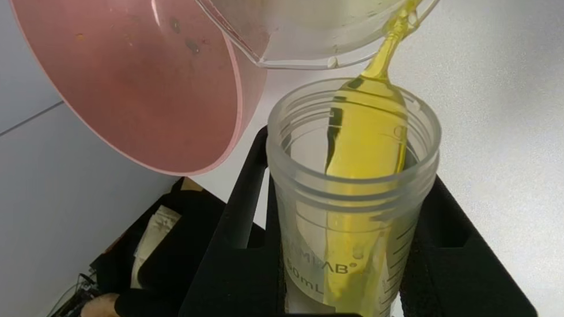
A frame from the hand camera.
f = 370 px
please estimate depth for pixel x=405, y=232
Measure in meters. 0.083 m
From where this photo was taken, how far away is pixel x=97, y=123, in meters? 0.243 m
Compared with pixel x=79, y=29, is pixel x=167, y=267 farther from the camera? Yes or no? yes
